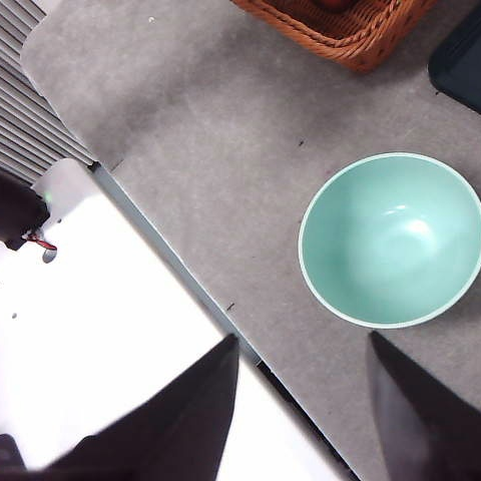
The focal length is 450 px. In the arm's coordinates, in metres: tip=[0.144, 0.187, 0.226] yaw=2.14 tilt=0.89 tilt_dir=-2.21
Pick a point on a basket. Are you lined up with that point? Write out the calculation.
Basket: pixel (358, 37)
Where the gripper would land if it went straight down: (424, 412)
Gap right in the image ≈ -0.010 m
Gap up in the image ≈ 0.262 m
Image right, in the arm's axes = (cos(yaw), sin(yaw)) = (cos(2.14), sin(2.14)) = (-0.539, 0.842)
Image up, in the arm's axes = (-sin(yaw), cos(yaw)) = (-0.842, -0.539)
Move = gap right × image right + gap up × image up = -0.010 × (-0.539, 0.842) + 0.262 × (-0.842, -0.539) = (-0.215, -0.150) m
Goal = tip + move = (0.144, 0.187) + (-0.215, -0.150) = (-0.071, 0.037) m
Distance to move = √((-0.215)² + (-0.150)²) = 0.262 m
Lined up (within 0.02 m)? 0.262 ≥ 0.02, so no
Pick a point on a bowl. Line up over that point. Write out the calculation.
Bowl: pixel (394, 229)
Where the gripper would land if it went straight down: (424, 412)
Gap right in the image ≈ -0.007 m
Gap up in the image ≈ 0.129 m
Image right, in the arm's axes = (cos(yaw), sin(yaw)) = (cos(2.14), sin(2.14)) = (-0.539, 0.842)
Image up, in the arm's axes = (-sin(yaw), cos(yaw)) = (-0.842, -0.539)
Move = gap right × image right + gap up × image up = -0.007 × (-0.539, 0.842) + 0.129 × (-0.842, -0.539) = (-0.105, -0.075) m
Goal = tip + move = (0.144, 0.187) + (-0.105, -0.075) = (0.039, 0.112) m
Distance to move = √((-0.105)² + (-0.075)²) = 0.129 m
Lined up already (within 0.02 m)? 0.129 ≥ 0.02, so no
